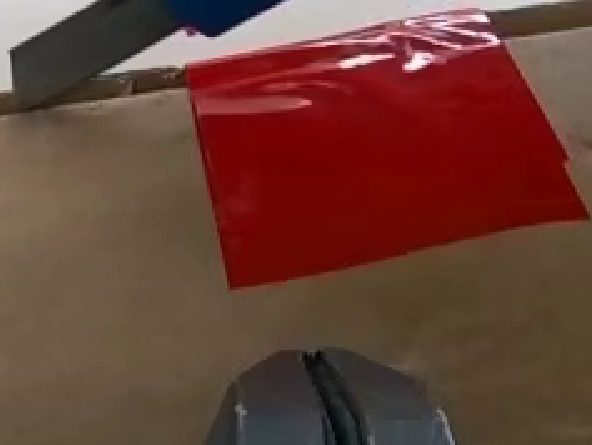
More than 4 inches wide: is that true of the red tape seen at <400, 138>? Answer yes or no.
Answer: No.
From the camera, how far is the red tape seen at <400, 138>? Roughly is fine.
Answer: ~14 centimeters.
